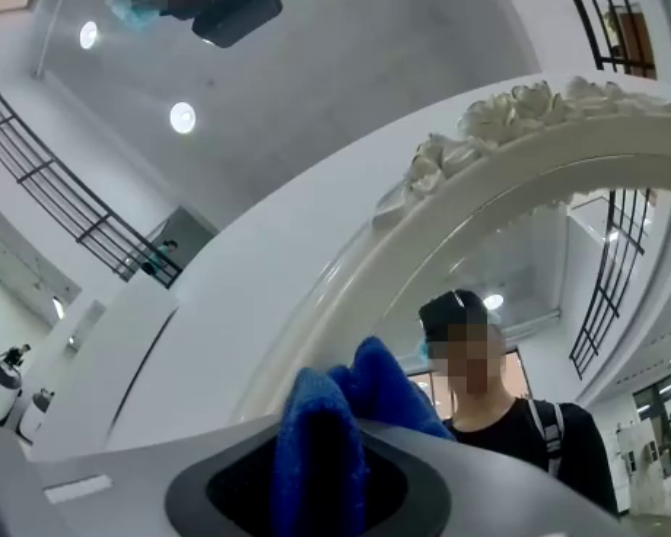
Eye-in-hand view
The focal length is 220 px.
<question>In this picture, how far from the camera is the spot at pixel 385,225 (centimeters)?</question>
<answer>I'd estimate 15.9 centimeters.</answer>
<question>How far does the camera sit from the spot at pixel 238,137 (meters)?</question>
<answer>That's 3.447 meters.</answer>
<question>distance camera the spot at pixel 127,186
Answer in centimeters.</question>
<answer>Maybe 309.3 centimeters.</answer>
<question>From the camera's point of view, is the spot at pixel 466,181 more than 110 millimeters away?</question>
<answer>Yes</answer>
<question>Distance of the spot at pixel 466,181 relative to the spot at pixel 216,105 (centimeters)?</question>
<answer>440.8 centimeters or so.</answer>
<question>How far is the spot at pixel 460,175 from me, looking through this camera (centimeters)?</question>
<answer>Approximately 15.4 centimeters.</answer>
